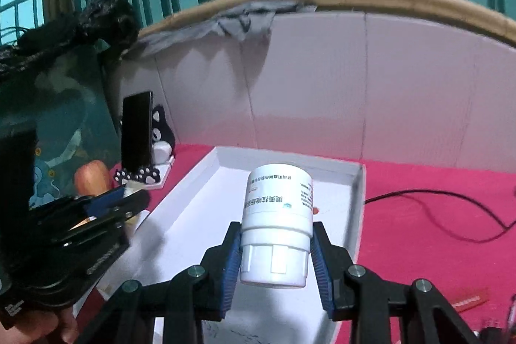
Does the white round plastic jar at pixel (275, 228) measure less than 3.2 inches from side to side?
Yes

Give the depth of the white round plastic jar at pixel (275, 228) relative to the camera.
3.9 inches

